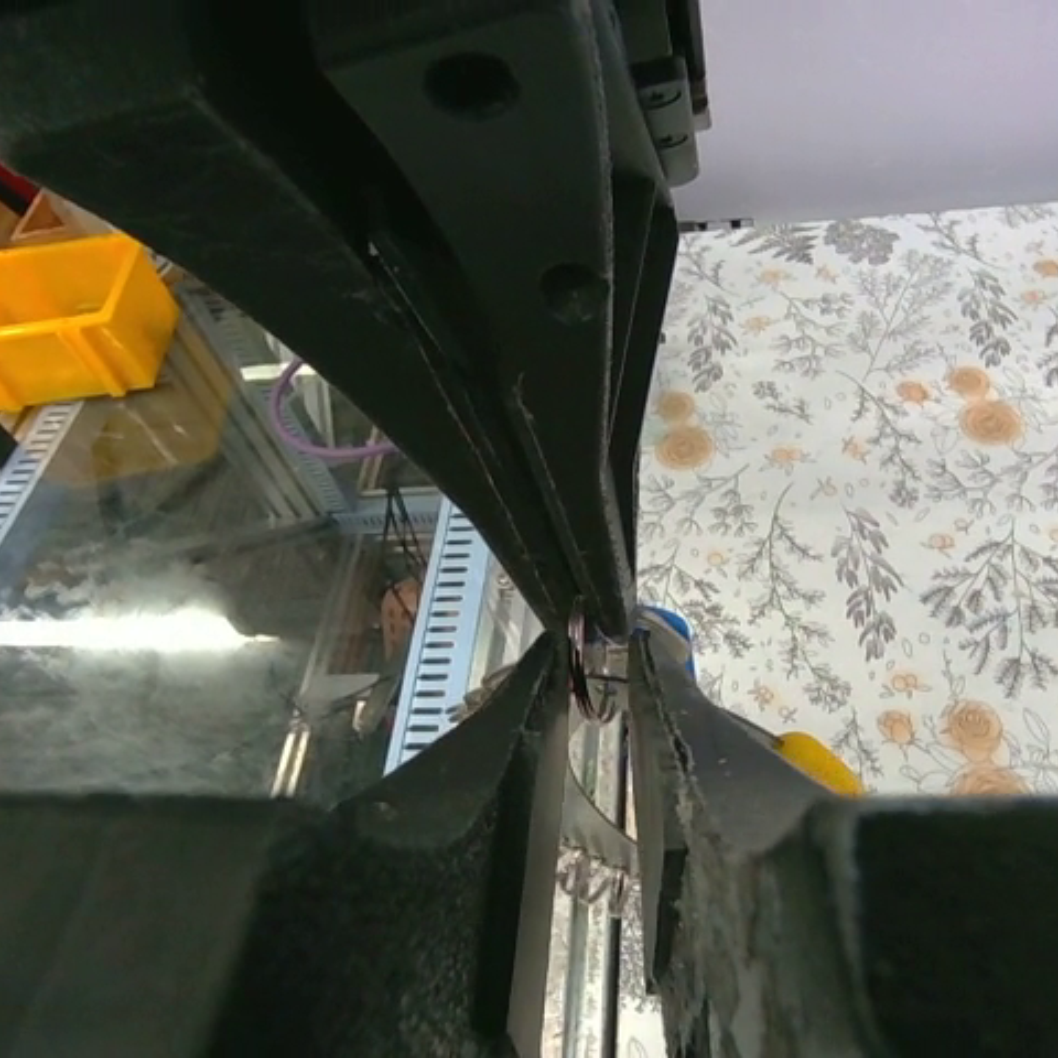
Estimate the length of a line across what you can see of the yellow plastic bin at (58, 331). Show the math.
Physical span ~ 13.9 cm
Edge pixels: (36, 243), (60, 402)
Span in pixels = sqrt((60 - 36)**2 + (402 - 243)**2) = 161 px
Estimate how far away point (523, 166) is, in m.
0.084
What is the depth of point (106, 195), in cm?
8.0
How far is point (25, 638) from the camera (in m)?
0.571
